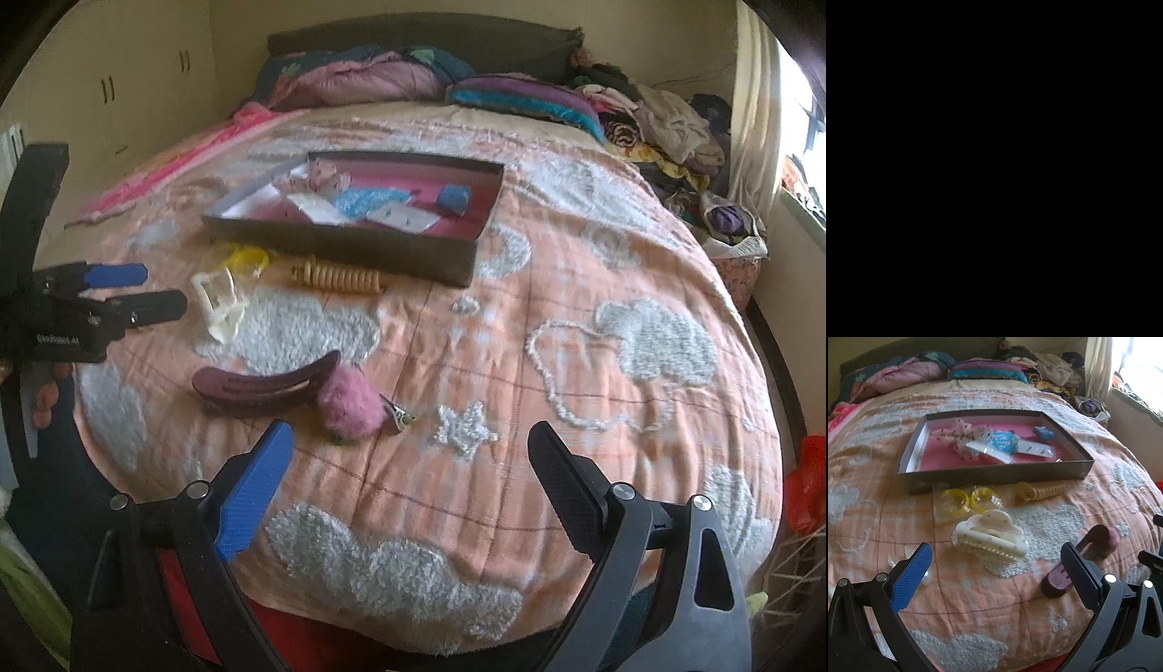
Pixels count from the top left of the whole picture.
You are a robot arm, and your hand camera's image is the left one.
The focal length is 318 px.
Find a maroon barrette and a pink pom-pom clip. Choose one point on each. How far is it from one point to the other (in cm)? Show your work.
Maroon barrette: at (264, 385), depth ≈ 17.9 cm
Pink pom-pom clip: at (351, 408), depth ≈ 15.3 cm
Difference in the image plane ≈ 6.1 cm
Depth difference = 17.9 - 15.3 = 2.6 cm
Total distance = √(difference in the image plane² + depth difference²) = √(6.1² + 2.6²) = 6.6 cm
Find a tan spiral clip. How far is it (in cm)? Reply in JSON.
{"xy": [335, 277], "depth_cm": 24.1}
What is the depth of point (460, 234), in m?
0.28
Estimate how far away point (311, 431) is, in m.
0.17
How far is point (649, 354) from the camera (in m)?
0.20
